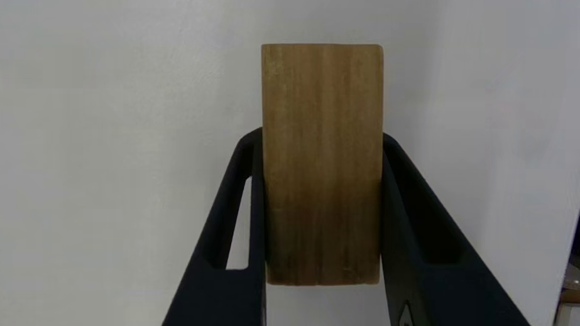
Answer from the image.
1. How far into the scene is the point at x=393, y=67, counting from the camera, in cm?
~14.8 cm
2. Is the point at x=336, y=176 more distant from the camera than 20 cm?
no
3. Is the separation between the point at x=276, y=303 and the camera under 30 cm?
yes
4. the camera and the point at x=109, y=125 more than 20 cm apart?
no
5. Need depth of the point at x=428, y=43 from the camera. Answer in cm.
~14.7 cm
